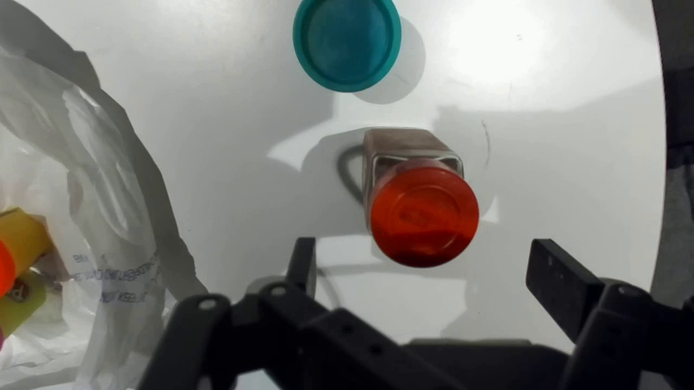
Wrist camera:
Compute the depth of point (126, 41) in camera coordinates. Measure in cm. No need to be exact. 24 cm
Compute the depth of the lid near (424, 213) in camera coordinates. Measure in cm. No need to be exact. 16 cm
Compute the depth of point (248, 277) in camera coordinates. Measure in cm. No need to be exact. 29 cm
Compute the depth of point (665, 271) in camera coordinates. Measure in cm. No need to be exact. 76 cm
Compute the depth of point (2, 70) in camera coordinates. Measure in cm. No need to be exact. 20 cm
